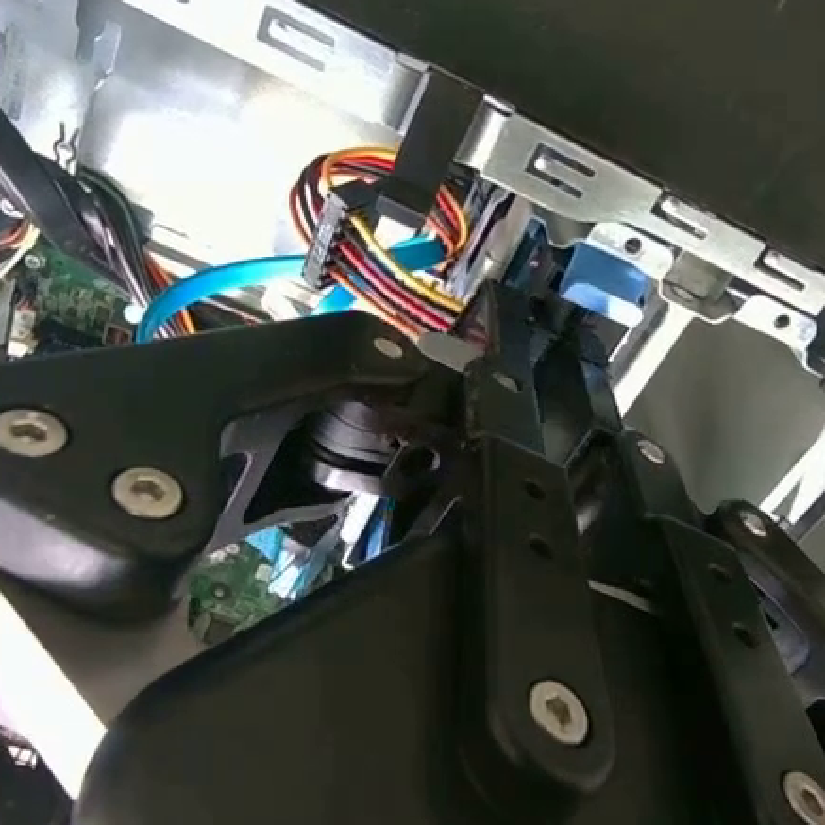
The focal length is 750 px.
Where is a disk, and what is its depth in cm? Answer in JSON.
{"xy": [606, 289], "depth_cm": 14.5}
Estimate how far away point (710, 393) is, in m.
0.252
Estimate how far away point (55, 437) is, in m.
0.070
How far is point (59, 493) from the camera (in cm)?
6.5
